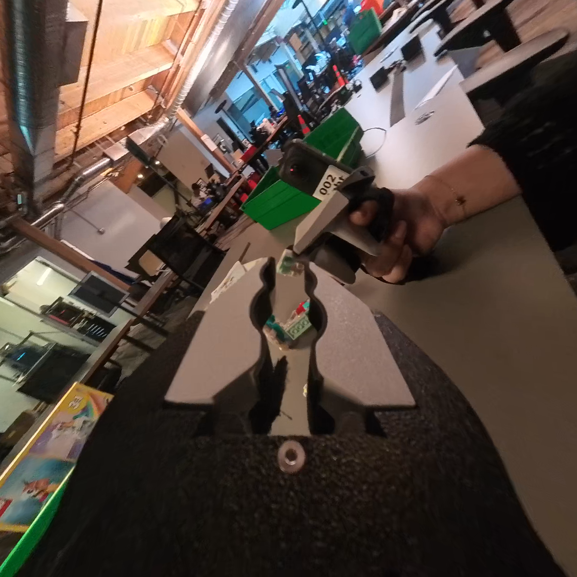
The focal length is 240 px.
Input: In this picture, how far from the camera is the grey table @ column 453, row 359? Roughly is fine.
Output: 7 inches
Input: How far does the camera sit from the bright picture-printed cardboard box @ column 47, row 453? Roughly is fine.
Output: 15 inches
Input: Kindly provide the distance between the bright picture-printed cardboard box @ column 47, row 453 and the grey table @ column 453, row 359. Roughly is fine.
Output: 23 inches
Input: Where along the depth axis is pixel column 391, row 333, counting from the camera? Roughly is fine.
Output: 3 inches
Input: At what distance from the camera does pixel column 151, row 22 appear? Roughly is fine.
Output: 168 inches
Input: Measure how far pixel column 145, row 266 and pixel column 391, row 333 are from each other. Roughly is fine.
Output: 114 inches
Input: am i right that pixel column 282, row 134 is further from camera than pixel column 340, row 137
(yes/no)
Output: yes
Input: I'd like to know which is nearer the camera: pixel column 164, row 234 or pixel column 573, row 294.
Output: pixel column 573, row 294
